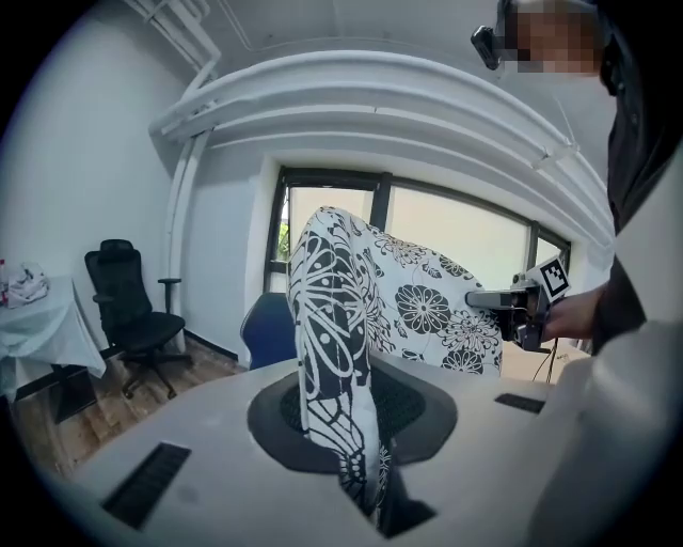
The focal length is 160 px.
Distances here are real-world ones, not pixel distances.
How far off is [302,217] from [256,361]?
4.091ft

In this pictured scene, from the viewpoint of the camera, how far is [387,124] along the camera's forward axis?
2.779ft

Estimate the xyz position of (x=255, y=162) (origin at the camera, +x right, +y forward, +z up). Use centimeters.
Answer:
(-65.9, 100.3, 83.4)

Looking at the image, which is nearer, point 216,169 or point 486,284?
point 216,169

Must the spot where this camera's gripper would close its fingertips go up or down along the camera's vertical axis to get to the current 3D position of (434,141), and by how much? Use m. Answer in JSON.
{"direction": "up", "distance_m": 0.963}

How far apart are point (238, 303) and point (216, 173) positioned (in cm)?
113.7

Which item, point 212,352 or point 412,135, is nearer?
point 412,135

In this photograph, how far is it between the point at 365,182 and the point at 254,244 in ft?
3.264

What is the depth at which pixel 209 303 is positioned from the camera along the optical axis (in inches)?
45.54

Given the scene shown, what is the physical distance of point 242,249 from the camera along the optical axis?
106.7 centimetres

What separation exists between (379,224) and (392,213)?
0.182m

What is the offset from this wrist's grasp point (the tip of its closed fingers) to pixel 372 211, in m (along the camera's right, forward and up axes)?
(0.235, 1.105, 0.538)

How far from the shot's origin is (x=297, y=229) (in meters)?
1.522

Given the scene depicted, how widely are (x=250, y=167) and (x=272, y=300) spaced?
1.034 metres

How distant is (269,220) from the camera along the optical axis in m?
1.269

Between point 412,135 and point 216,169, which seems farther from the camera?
point 216,169

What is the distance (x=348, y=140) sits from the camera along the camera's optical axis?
922 mm

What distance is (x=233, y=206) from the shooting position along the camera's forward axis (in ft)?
3.451

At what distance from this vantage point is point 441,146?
846 millimetres

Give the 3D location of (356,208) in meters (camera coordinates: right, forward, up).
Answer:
(0.132, 1.375, 0.565)

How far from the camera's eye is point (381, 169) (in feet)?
3.630

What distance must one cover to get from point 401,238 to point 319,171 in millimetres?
893

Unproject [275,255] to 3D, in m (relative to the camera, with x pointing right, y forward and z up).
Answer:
(-0.581, 1.350, 0.144)

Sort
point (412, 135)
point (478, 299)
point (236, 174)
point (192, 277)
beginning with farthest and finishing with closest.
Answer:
point (192, 277), point (236, 174), point (412, 135), point (478, 299)

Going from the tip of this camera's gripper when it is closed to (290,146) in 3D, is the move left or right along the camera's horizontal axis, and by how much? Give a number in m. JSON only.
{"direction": "left", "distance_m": 0.379}

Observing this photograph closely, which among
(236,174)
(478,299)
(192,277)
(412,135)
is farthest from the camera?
(192,277)

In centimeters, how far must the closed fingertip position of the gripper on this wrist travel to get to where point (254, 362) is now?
92.4
